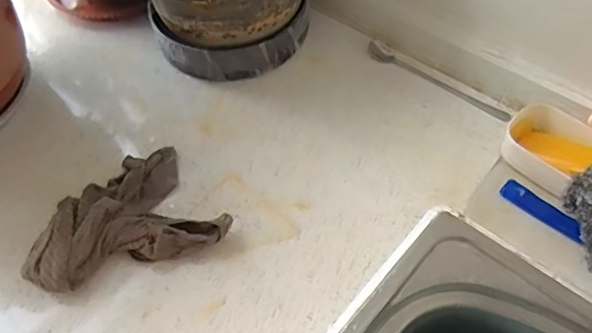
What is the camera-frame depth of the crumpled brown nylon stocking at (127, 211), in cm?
56.2
